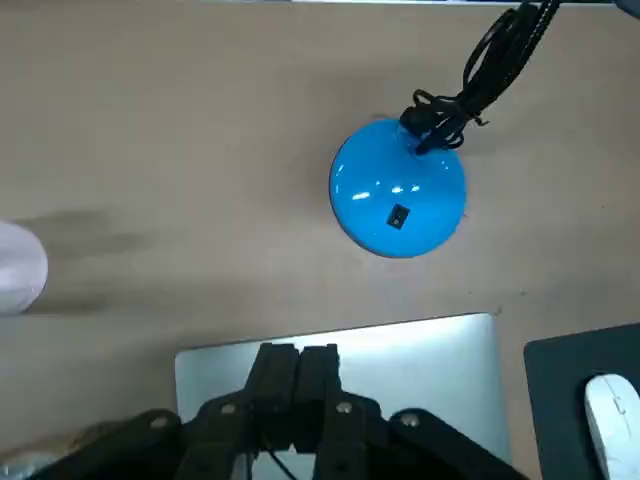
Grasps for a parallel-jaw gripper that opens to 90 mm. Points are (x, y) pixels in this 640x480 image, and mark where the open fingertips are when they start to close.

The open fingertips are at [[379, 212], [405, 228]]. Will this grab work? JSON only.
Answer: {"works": true}

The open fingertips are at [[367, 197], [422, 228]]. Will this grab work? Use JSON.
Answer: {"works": true}

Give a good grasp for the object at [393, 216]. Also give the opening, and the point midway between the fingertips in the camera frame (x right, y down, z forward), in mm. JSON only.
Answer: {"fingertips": [[375, 210], [409, 226]], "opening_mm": 36, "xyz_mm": [66, -24, 368]}

